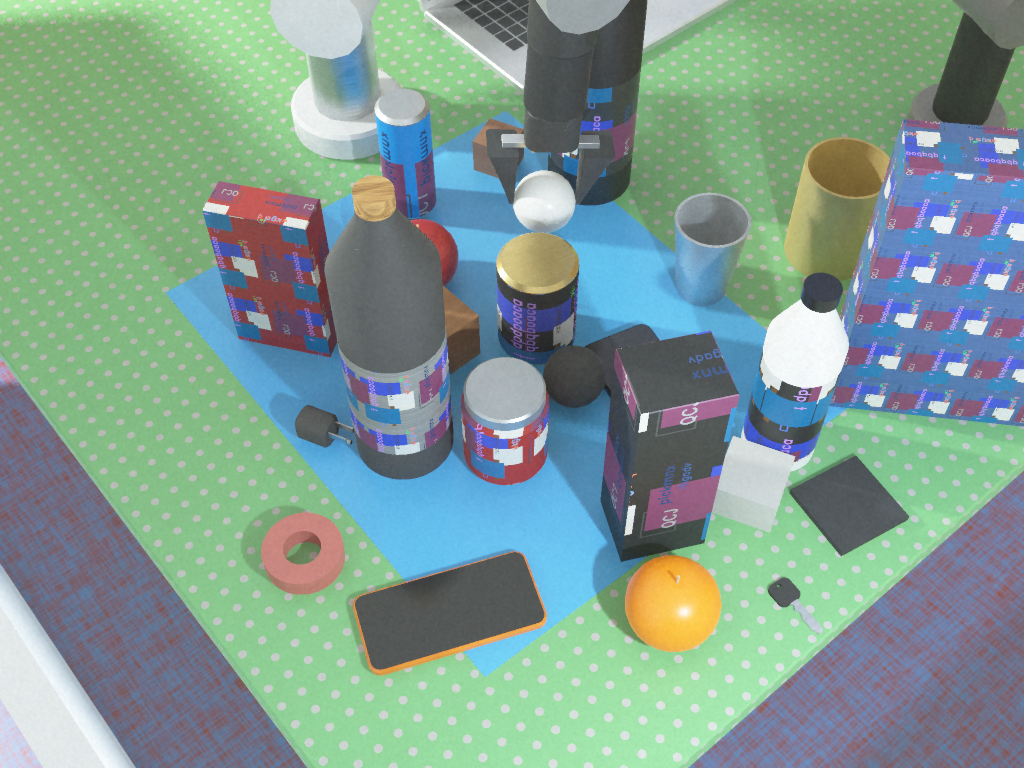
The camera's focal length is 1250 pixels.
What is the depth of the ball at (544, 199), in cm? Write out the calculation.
True size ≈ 5.8 cm
Edges: (544, 170), (544, 232)
Size in the image = 232 - 170 = 62 px
Depth = focal length · true size / size in the image = 1250 · 5.8 / 62 = 116.9 cm
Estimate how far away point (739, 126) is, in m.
1.379
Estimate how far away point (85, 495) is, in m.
1.917
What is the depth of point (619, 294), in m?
1.233
